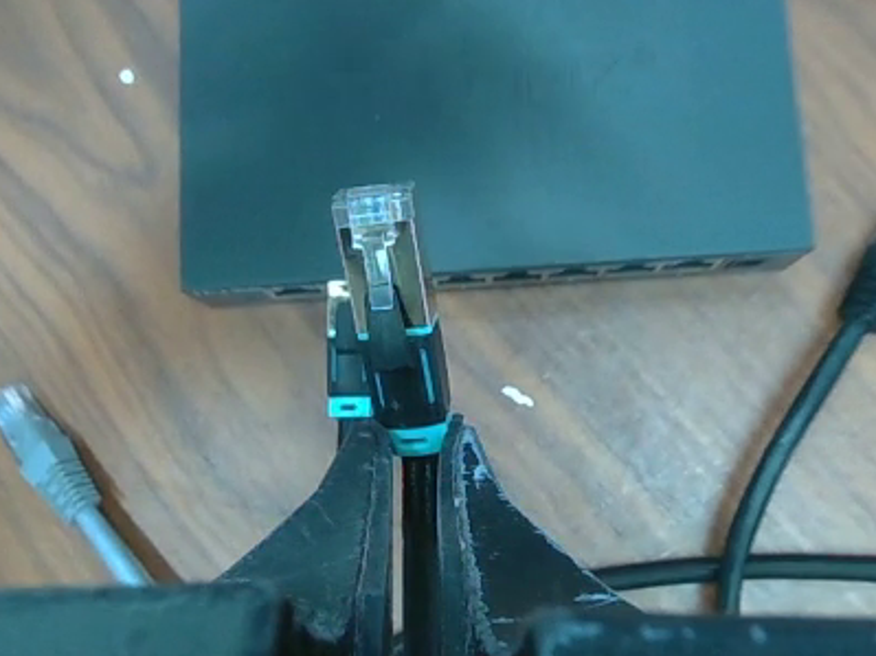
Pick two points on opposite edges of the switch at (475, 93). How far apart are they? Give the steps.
Physical size: about 15.7 cm
Edges: (180, 115), (793, 71)
Size in the image = sqrt((793 - 180)^2 + (115 - 71)^2) = 615 px
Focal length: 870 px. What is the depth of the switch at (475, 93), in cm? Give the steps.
Distance = focal length * physical size / size in the image = 870 * 15.7 / 615 = 22.2 cm
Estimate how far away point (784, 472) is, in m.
0.22
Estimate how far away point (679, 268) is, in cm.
22.4
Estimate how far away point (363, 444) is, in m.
0.14
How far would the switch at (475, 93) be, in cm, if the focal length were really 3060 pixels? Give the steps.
Distance = focal length * physical size / size in the image = 3060 * 15.7 / 615 = 78.1 cm
